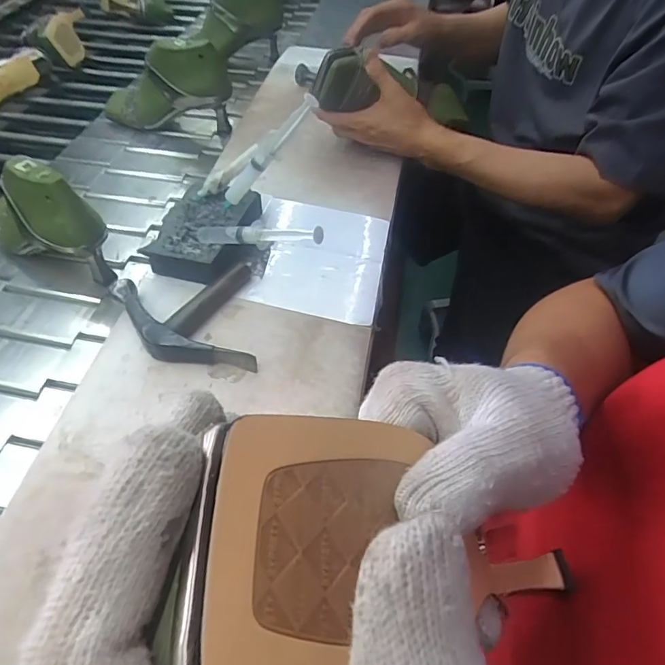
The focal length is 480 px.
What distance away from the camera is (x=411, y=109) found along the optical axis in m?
0.608

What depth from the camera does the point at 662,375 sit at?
27.5 centimetres

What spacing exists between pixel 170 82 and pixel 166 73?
14 mm

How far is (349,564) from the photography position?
0.460 feet

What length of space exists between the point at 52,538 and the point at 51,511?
0.065 feet

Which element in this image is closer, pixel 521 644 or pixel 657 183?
pixel 521 644

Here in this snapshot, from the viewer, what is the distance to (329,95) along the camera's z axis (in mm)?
604

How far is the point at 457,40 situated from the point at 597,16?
11.96 inches

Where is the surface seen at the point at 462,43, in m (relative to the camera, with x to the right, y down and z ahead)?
(0.229, -0.511, 0.847)

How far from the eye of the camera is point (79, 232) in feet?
1.701

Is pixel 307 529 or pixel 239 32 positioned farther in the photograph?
pixel 239 32

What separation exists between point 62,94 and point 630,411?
3.491 ft

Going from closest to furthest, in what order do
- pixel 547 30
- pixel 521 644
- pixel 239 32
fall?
pixel 521 644, pixel 547 30, pixel 239 32

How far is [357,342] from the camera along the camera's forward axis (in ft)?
1.532

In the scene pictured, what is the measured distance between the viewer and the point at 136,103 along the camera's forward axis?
78.9cm

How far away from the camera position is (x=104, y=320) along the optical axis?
0.555m

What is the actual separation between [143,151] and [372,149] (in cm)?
38.6

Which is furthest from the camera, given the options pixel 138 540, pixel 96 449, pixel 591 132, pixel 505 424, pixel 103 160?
pixel 103 160

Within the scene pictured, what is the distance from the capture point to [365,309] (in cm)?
49.2

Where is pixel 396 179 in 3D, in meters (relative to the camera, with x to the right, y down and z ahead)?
(0.087, -0.206, 0.648)

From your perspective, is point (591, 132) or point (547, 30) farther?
point (547, 30)

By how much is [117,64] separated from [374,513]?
114.8 cm

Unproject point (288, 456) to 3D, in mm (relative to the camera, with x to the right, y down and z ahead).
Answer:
(-13, 36, 141)
